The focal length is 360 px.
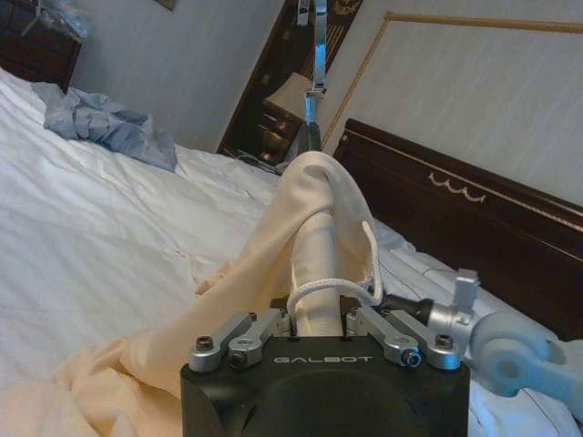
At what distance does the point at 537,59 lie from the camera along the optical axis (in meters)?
1.821

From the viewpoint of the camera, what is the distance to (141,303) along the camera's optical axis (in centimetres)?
50.2

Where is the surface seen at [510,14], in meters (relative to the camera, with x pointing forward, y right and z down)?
(1.970, 1.200, -1.161)

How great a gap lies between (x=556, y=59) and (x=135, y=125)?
1981mm

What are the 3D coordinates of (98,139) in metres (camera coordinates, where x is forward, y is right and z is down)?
(1.084, -0.592, -0.256)

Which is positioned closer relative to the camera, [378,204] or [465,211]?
[465,211]

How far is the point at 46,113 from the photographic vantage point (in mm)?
1025

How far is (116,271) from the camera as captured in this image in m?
0.538

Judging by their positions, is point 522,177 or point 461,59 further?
point 461,59

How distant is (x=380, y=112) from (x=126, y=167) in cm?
190.8

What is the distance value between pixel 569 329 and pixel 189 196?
159.7 centimetres

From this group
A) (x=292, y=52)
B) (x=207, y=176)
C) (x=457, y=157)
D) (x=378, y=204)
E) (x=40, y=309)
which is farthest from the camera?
(x=292, y=52)

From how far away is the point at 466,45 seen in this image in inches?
83.29

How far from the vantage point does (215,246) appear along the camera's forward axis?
0.834 metres

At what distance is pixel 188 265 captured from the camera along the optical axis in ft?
2.216

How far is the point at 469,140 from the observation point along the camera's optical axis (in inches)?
78.23

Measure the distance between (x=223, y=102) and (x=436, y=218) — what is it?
106.14 inches

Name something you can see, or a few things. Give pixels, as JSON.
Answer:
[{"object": "thin white cord", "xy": [317, 286]}, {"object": "fabric", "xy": [310, 228]}]
